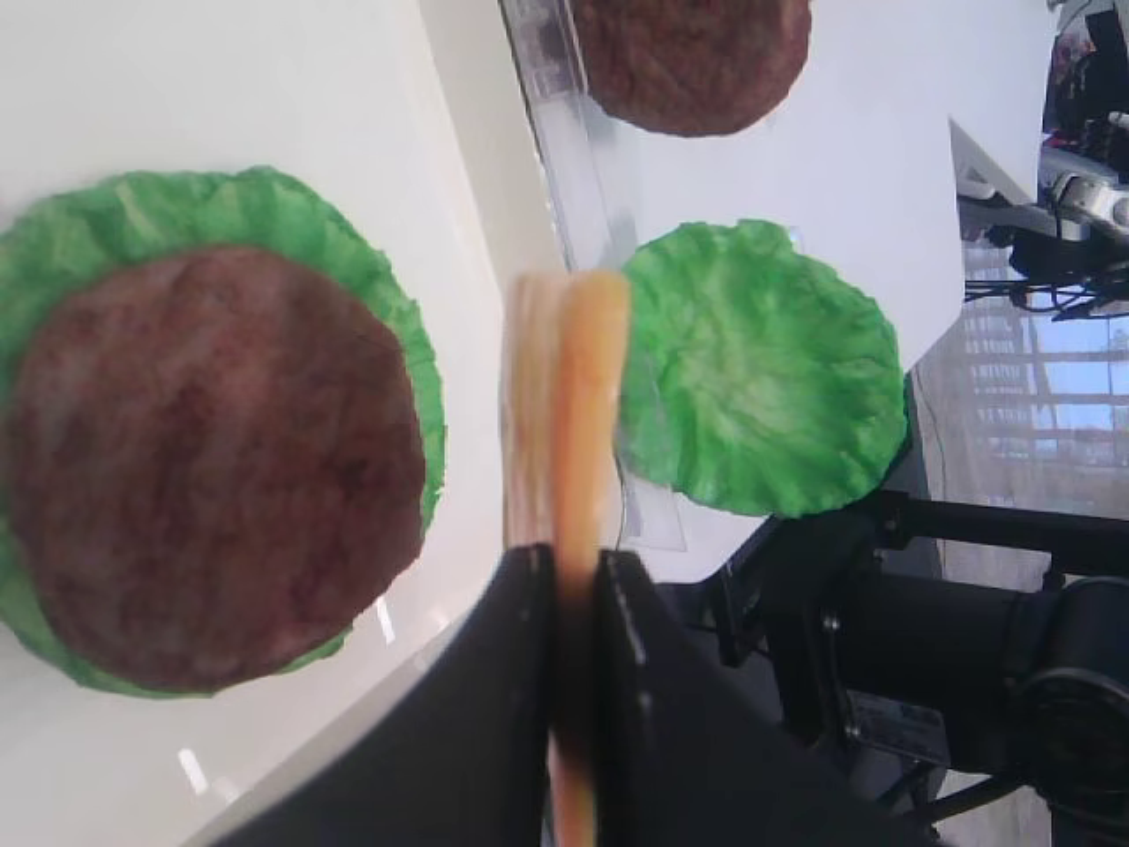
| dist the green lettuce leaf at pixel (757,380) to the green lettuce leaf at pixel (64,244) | 23 centimeters. |
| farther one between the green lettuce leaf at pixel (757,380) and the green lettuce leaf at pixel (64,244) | The green lettuce leaf at pixel (757,380). |
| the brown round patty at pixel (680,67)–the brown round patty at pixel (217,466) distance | 19 centimeters. |
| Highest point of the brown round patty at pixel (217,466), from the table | 5 centimeters. |
